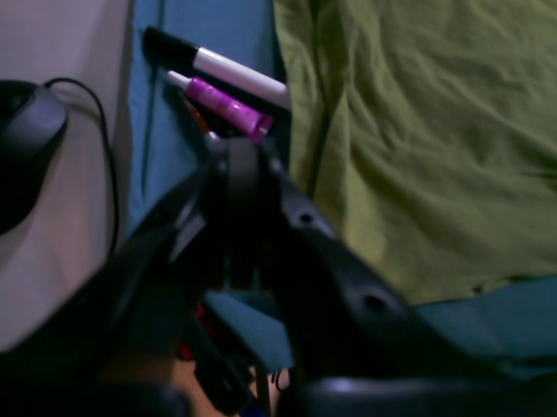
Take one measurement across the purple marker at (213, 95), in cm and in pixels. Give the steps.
Actual span ≈ 7.4 cm
Edge pixels: (185, 76), (267, 132)
Span in pixels = √((267 - 185)² + (132 - 76)²) = 99 px
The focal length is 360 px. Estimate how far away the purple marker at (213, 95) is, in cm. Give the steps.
Distance = focal length × actual span / span in pixels = 360 × 7.4 / 99 = 26.9 cm
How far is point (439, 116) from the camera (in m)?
0.31
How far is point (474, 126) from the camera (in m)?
0.31
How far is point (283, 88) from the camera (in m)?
0.28
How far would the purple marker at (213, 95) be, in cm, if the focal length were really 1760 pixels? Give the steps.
Distance = focal length × actual span / span in pixels = 1760 × 7.4 / 99 = 131.6 cm
